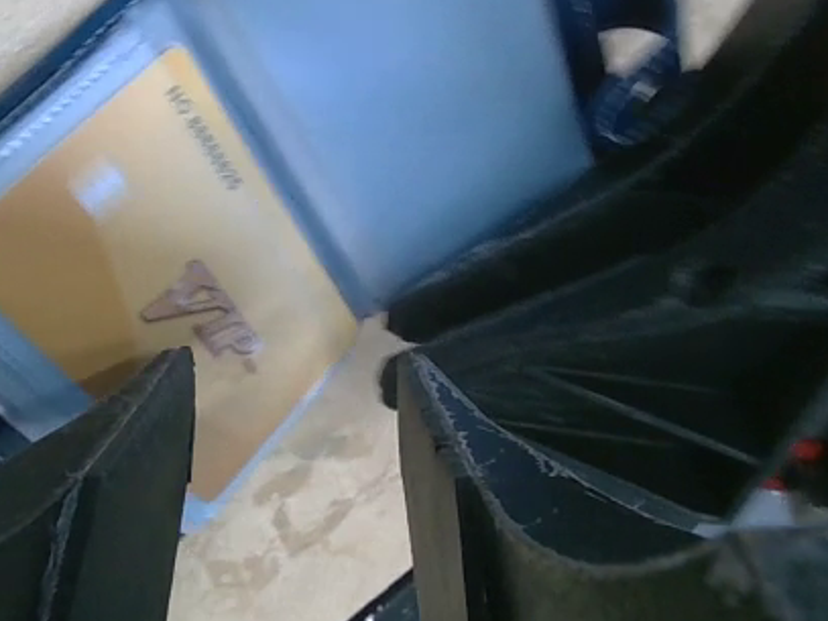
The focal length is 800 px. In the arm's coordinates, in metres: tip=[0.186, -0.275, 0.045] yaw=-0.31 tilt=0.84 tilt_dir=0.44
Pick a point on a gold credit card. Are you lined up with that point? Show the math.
Gold credit card: at (145, 241)
Going straight down, the gripper lands at: (227, 330)
Offset right in the picture ≈ -0.018 m
Offset up in the picture ≈ 0.023 m
Picture right, in the arm's axes = (cos(yaw), sin(yaw)) = (cos(-0.31), sin(-0.31)) = (0.952, -0.305)
Picture up, in the arm's axes = (-sin(yaw), cos(yaw)) = (0.305, 0.952)
Move = offset right · picture right + offset up · picture up = -0.018 · (0.952, -0.305) + 0.023 · (0.305, 0.952) = (-0.010, 0.027) m
Target = tip + move = (0.186, -0.275) + (-0.010, 0.027) = (0.176, -0.248) m
Distance to move = √((-0.010)² + 0.027²) = 0.029 m
Lined up (within 0.02 m)? 0.029 ≥ 0.02, so no
